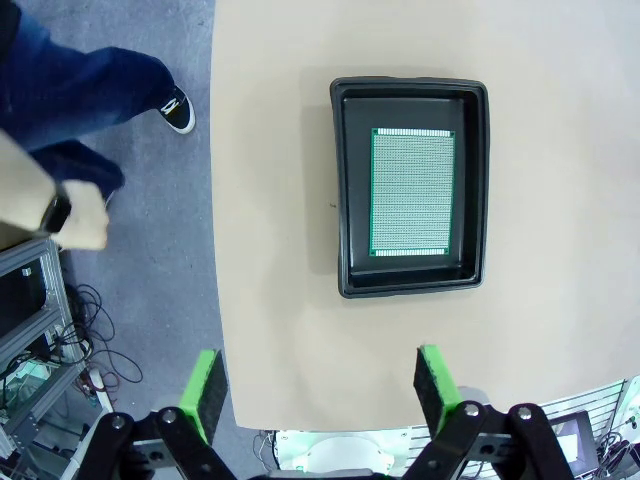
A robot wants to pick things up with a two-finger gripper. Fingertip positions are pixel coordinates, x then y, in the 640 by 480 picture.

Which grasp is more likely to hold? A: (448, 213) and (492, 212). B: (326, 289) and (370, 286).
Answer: A

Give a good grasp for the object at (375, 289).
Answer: [[452, 170], [490, 169]]

